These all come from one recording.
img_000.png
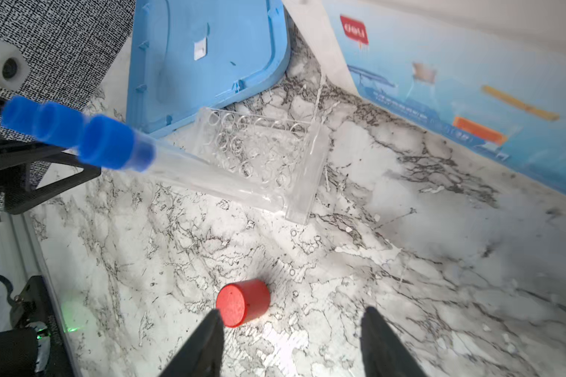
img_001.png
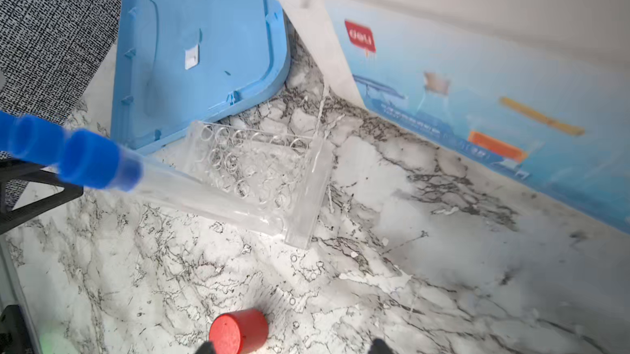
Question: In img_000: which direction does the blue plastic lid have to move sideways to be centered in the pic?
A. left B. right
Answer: B.

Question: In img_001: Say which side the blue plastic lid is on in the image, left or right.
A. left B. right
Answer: A.

